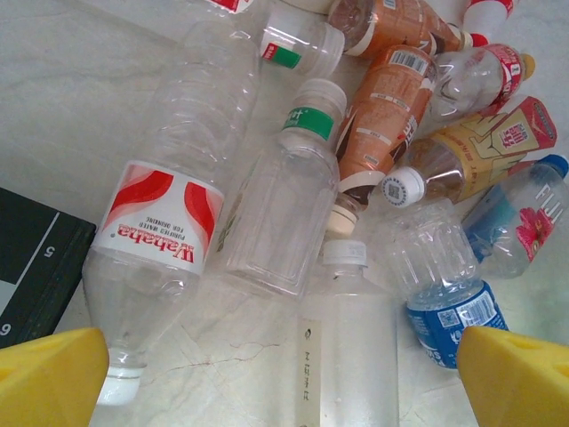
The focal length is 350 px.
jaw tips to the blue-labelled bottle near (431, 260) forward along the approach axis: 15.7 cm.
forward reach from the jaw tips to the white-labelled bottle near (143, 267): 7.5 cm.
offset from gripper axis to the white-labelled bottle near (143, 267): Left: 6.8 cm, down: 2.6 cm.
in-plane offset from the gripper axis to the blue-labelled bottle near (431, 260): Right: 11.7 cm, down: 7.7 cm.
